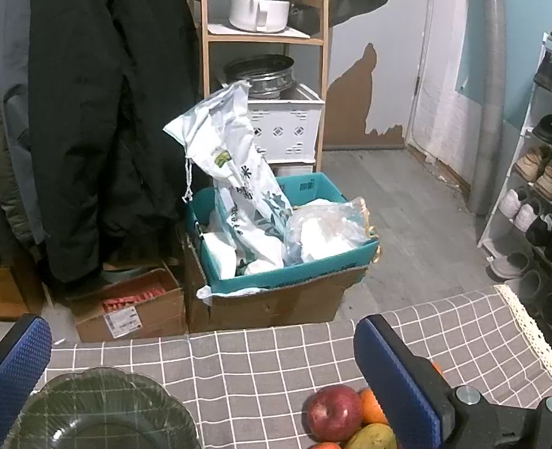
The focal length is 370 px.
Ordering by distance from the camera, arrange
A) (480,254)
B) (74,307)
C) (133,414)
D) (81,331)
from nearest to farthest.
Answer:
(133,414)
(81,331)
(74,307)
(480,254)

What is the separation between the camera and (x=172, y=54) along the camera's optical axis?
660 millimetres

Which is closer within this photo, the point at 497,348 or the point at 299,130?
the point at 497,348

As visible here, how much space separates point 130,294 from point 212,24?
71.7cm

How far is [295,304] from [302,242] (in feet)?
0.41

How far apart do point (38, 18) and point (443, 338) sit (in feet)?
2.65

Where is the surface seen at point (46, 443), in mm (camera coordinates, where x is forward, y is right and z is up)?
(322, -260, -275)

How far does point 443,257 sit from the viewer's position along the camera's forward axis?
1300mm

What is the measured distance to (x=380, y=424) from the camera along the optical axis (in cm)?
37.9

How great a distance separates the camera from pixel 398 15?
1562 millimetres

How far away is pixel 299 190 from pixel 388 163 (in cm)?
113.6

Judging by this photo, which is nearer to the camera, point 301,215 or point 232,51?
point 301,215

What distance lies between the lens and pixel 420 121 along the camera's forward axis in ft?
6.27

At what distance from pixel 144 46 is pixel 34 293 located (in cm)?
70.9

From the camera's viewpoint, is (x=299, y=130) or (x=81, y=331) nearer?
(x=81, y=331)

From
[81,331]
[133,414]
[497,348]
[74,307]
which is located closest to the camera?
[133,414]

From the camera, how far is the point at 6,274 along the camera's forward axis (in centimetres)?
69.6

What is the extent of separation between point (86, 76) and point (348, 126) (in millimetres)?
1578

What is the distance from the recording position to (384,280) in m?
1.17

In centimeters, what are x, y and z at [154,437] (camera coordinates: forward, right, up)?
(36.3, -13.1, -25.6)

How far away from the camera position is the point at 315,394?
414 millimetres

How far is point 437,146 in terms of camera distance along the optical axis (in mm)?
1860

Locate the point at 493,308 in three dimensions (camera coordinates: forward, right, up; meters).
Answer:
(0.573, 0.406, -0.152)
